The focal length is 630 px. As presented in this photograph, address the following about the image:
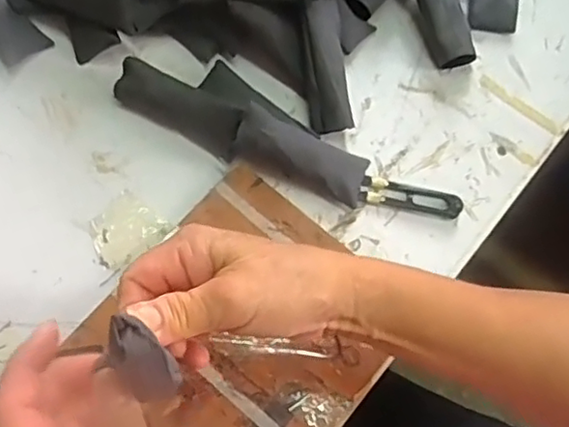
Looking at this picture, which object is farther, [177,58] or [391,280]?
[177,58]

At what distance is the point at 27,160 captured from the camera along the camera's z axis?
48.5 centimetres

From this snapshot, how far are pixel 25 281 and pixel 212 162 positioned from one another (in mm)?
165

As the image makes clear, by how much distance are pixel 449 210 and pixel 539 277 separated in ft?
2.22

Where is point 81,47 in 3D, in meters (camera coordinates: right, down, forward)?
(-0.165, -0.133, 0.516)

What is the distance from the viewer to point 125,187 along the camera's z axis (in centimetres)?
48.5

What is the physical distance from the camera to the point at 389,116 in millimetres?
524

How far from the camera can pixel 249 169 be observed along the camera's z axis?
1.595ft

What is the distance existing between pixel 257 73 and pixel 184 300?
0.29 metres

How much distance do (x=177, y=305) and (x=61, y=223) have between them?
8.73 inches

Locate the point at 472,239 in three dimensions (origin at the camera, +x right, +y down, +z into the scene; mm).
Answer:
(147, 21, 499)

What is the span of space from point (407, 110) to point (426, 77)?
1.53 inches

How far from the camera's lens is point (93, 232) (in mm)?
467

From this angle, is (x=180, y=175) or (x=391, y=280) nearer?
(x=391, y=280)

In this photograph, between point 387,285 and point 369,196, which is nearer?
point 387,285

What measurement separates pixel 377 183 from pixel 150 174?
177 millimetres

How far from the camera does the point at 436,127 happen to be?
527 mm

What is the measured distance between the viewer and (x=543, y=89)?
550 millimetres

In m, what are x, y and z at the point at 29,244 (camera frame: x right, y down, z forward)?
(-0.191, 0.024, 0.463)

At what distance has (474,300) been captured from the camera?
31.9 cm

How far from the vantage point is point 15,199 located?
47.5cm
